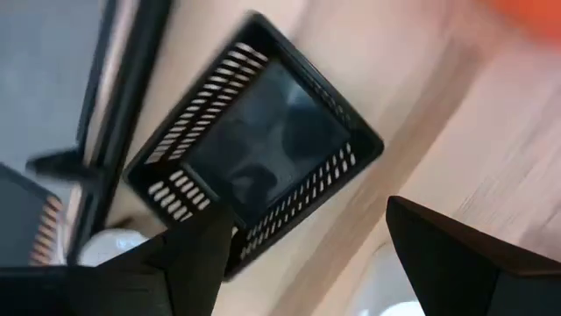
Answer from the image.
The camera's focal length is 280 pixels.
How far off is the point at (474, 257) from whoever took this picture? 63 mm.
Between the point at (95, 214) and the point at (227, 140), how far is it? 158 mm.
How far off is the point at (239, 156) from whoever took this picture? 236 mm.
